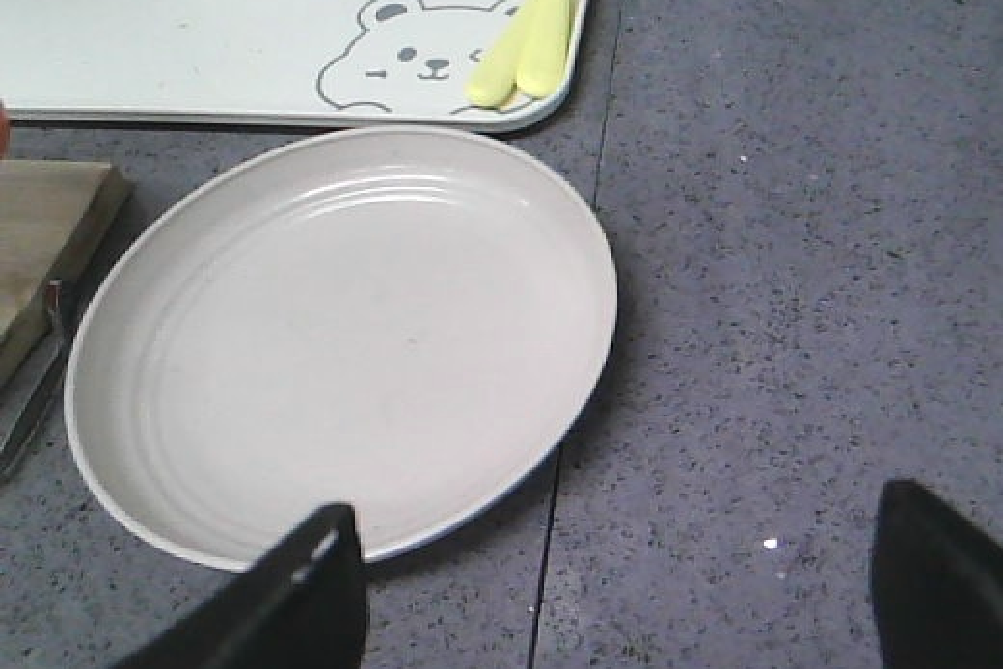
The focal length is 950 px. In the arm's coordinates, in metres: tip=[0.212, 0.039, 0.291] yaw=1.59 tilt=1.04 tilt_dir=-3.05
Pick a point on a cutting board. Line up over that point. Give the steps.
Cutting board: at (58, 205)
Where the gripper would land: below the picture
Gap right in the picture: about -0.261 m
Gap up in the picture: about 0.244 m
Picture right, in the arm's axes = (cos(yaw), sin(yaw)) = (cos(1.59), sin(1.59)) = (-0.019, 1.000)
Picture up, in the arm's axes = (-sin(yaw), cos(yaw)) = (-1.000, -0.019)
Move = gap right * picture right + gap up * picture up = -0.261 * (-0.019, 1.000) + 0.244 * (-1.000, -0.019) = (-0.239, -0.266) m
New position = tip + move = (0.212, 0.039) + (-0.239, -0.266) = (-0.027, -0.227) m
Distance to move = sqrt((-0.239)^2 + (-0.266)^2) = 0.358 m
Lined up to begin with (within 0.02 m)? 0.358 >= 0.02, so no
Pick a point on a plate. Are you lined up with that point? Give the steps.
Plate: at (367, 321)
Where the gripper would land: below the picture
Gap right in the picture: about -0.124 m
Gap up in the picture: about 0.183 m
Picture right, in the arm's axes = (cos(yaw), sin(yaw)) = (cos(1.59), sin(1.59)) = (-0.019, 1.000)
Picture up, in the arm's axes = (-sin(yaw), cos(yaw)) = (-1.000, -0.019)
Move = gap right * picture right + gap up * picture up = -0.124 * (-0.019, 1.000) + 0.183 * (-1.000, -0.019) = (-0.181, -0.127) m
New position = tip + move = (0.212, 0.039) + (-0.181, -0.127) = (0.031, -0.088) m
Distance to move = sqrt((-0.181)^2 + (-0.127)^2) = 0.221 m
Lined up (within 0.02 m)? 0.221 >= 0.02, so no
